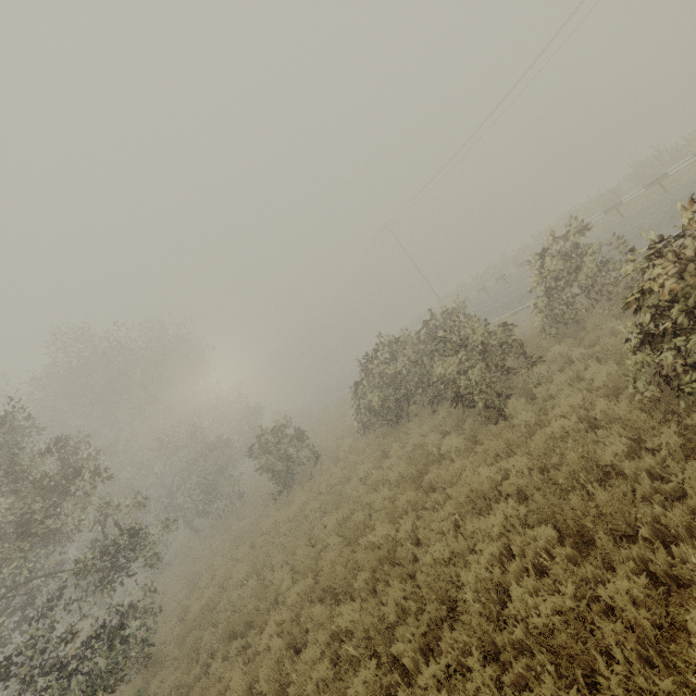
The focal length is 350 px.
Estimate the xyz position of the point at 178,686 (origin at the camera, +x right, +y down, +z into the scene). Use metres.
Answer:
(-4.32, 8.65, 8.88)

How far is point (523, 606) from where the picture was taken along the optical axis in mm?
4480

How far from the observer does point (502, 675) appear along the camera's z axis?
14.1 feet

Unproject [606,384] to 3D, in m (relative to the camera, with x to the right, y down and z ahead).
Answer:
(5.33, 0.75, 7.18)

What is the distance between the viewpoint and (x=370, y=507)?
10.7 m

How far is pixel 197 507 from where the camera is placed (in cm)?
2261

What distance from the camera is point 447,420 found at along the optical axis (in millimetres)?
11586

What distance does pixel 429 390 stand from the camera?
12.9 meters

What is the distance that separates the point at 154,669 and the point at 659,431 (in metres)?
14.0

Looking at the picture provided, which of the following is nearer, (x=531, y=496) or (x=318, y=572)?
(x=531, y=496)

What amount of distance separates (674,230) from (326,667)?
1597cm

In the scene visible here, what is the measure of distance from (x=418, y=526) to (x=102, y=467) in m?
20.9

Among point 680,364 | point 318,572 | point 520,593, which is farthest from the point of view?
point 318,572

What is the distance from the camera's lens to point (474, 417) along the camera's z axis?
10.1 metres

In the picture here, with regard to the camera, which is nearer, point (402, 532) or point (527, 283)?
point (402, 532)

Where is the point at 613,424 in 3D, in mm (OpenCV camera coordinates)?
(4569, 1318, 5980)

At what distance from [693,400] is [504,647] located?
14.7ft

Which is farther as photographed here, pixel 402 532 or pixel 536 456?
pixel 402 532

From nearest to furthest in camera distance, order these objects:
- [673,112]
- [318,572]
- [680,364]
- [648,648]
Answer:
[648,648] < [680,364] < [318,572] < [673,112]
